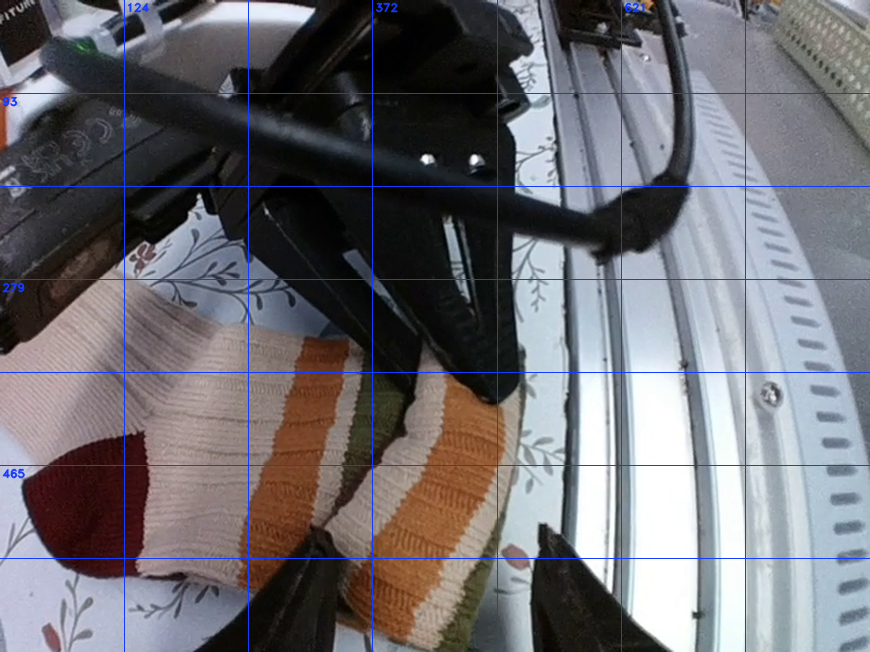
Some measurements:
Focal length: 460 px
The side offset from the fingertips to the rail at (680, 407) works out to eight centimetres right.
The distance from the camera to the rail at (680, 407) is fourteen centimetres.
